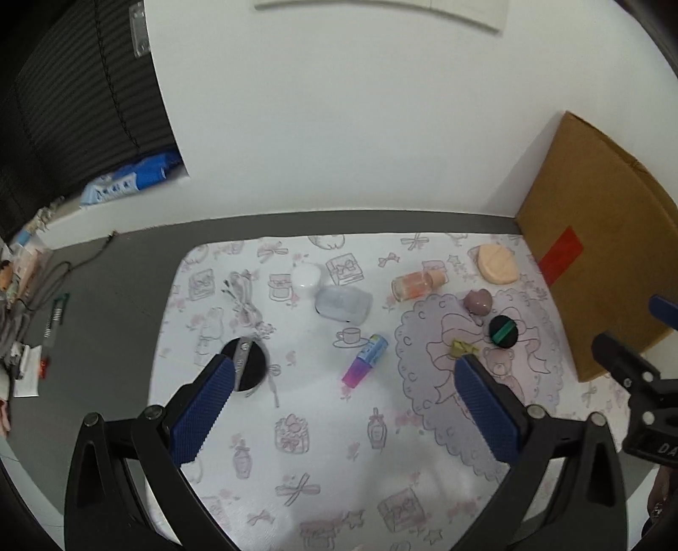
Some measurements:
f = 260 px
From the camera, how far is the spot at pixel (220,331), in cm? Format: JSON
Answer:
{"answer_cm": 26.1}
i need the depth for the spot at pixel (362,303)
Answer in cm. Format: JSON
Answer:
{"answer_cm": 27.2}
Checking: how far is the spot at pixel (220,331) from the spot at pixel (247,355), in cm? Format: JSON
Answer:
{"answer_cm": 5.4}
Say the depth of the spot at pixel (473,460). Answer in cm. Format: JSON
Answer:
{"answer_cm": 18.7}
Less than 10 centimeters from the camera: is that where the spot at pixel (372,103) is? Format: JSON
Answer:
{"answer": false}
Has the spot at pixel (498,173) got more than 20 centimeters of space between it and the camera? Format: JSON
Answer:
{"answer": true}
